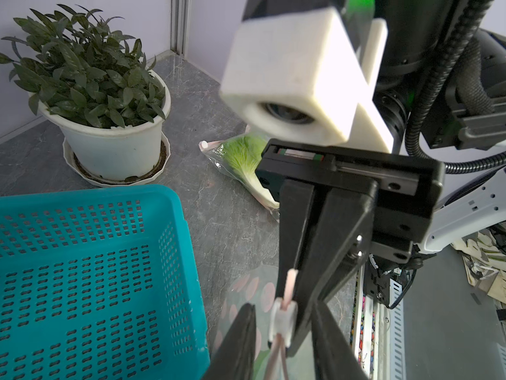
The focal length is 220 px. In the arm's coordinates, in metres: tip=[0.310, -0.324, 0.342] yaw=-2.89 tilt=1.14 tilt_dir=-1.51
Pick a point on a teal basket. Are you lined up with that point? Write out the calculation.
Teal basket: pixel (86, 304)
Where the gripper would land, going straight down: (280, 315)
Error right in the picture ≈ -0.167 m
Error up in the picture ≈ 0.046 m
Picture right, in the arm's axes = (cos(yaw), sin(yaw)) = (cos(-2.89), sin(-2.89)) = (-0.969, -0.249)
Picture up, in the arm's axes = (-sin(yaw), cos(yaw)) = (0.249, -0.969)
Move = error right × picture right + error up × picture up = -0.167 × (-0.969, -0.249) + 0.046 × (0.249, -0.969) = (0.173, -0.003) m
Goal = tip + move = (0.310, -0.324) + (0.173, -0.003) = (0.483, -0.327) m
Length of the move = √(0.173² + (-0.003)²) = 0.173 m
Lined up (within 0.02 m)? 0.173 ≥ 0.02, so no
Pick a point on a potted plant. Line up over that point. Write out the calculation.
Potted plant: pixel (88, 81)
Where the gripper would land, going straight down: (280, 315)
Error right in the picture ≈ -0.216 m
Error up in the picture ≈ 0.263 m
Picture right, in the arm's axes = (cos(yaw), sin(yaw)) = (cos(-2.89), sin(-2.89)) = (-0.969, -0.249)
Picture up, in the arm's axes = (-sin(yaw), cos(yaw)) = (0.249, -0.969)
Move = error right × picture right + error up × picture up = -0.216 × (-0.969, -0.249) + 0.263 × (0.249, -0.969) = (0.275, -0.201) m
Goal = tip + move = (0.310, -0.324) + (0.275, -0.201) = (0.585, -0.525) m
Length of the move = √(0.275² + (-0.201)²) = 0.341 m
Lined up already (within 0.02 m)? 0.341 ≥ 0.02, so no
